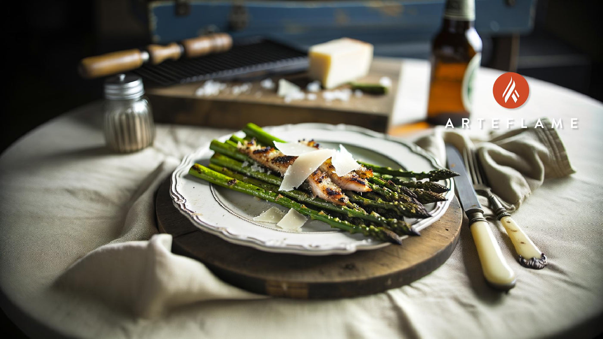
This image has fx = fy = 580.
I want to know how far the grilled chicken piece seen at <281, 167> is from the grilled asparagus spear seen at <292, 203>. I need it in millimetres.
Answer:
Straight line: 50 mm.
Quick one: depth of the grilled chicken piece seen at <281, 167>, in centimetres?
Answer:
The camera is 57.6 cm from the grilled chicken piece seen at <281, 167>.
